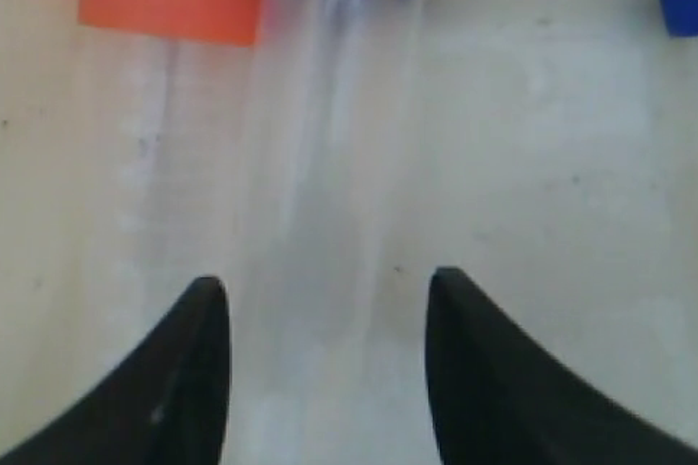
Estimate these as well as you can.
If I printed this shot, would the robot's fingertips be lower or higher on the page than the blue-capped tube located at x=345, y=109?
Lower.
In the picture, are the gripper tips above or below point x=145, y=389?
Above.
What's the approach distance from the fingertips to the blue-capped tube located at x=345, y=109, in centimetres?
Approx. 3.3 cm.
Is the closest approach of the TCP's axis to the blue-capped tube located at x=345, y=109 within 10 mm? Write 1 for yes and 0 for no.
0
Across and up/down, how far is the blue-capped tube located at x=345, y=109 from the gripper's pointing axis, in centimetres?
Right 0.5 cm / up 2.7 cm.
